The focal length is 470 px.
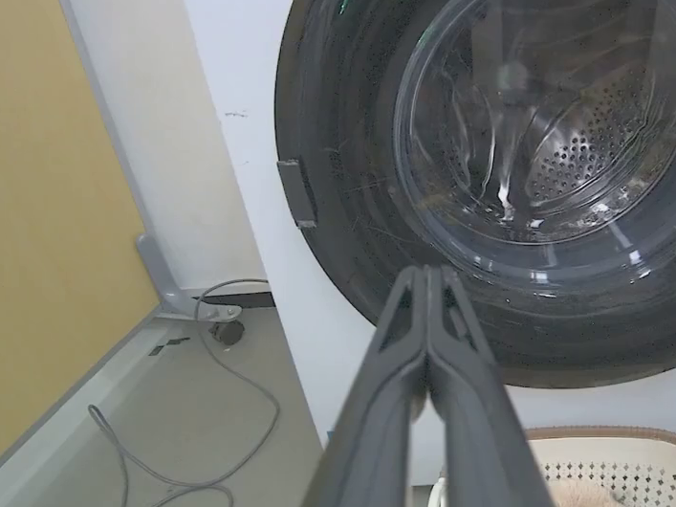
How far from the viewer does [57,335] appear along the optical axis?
37.37 inches

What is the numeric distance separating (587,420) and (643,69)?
0.390 metres

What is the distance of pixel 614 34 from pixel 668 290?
0.783ft

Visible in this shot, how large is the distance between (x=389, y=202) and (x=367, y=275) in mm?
73

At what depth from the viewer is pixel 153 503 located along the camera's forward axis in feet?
2.555

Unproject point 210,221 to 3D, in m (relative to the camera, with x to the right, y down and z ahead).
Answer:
(-0.279, -0.071, 1.127)

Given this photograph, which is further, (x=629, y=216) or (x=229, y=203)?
(x=229, y=203)

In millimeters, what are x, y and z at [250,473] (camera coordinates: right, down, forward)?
(-136, 346, 778)

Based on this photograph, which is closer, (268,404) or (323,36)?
(323,36)

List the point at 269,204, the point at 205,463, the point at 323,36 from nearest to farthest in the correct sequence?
1. the point at 323,36
2. the point at 269,204
3. the point at 205,463

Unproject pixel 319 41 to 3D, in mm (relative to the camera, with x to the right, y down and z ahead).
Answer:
(-14, -163, 368)

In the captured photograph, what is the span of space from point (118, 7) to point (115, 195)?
1.186 ft

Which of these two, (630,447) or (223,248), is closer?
(630,447)

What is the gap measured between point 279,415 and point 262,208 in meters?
0.525

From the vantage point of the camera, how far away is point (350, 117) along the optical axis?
404 millimetres

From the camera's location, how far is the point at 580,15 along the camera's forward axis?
1.162 feet

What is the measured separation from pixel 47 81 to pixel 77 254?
312mm

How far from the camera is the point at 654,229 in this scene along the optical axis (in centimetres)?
41.2

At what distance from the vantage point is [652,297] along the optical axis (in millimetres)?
398

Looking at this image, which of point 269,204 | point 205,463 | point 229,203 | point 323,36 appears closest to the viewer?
point 323,36

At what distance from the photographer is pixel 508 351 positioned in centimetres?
45.4

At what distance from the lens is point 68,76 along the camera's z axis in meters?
0.955

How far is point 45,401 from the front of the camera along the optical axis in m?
0.928
